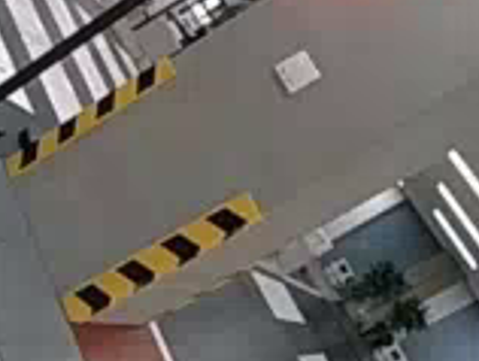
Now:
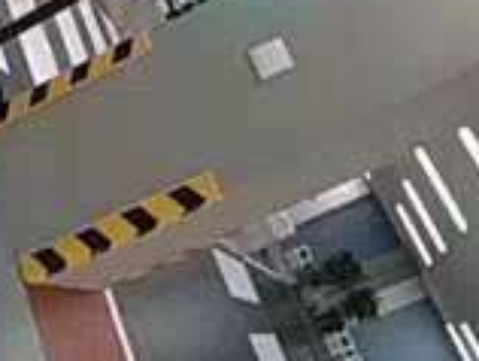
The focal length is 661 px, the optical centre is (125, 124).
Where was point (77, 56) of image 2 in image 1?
[98, 90]
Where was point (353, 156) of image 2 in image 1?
[389, 164]
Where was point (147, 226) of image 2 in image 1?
[188, 253]
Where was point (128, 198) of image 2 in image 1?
[168, 227]
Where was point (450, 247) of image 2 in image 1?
out of view
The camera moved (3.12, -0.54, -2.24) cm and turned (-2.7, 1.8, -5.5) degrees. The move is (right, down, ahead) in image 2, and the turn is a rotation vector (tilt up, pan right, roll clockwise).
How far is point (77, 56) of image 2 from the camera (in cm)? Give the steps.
Match in image 1: (98, 90)
Lens distortion: small
Without the rotation = (98, 90) rotated by (2.7, -1.8, 5.5) degrees = (82, 55)
Disparity in x = 82 − 77 = 5 px, too small to triangulate
Depth by eye ≈ 489.4 cm
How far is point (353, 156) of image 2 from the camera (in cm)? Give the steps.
Match in image 1: (389, 164)
Lens distortion: small
Without the rotation = (389, 164) rotated by (2.7, -1.8, 5.5) degrees = (361, 156)
Disparity in x = 361 − 353 = 8 px, too small to triangulate
Depth by eye ≈ 251.8 cm
